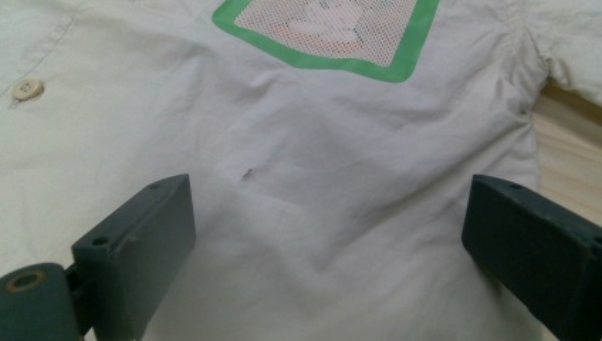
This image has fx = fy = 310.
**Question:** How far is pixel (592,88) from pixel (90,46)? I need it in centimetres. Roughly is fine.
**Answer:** 22

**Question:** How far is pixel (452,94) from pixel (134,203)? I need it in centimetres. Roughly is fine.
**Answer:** 12

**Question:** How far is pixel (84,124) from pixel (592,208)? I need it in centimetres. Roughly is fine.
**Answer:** 19

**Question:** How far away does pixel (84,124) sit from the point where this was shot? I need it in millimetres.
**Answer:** 120

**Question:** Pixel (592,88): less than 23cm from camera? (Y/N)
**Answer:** Y

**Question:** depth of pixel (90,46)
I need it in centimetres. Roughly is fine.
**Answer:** 14

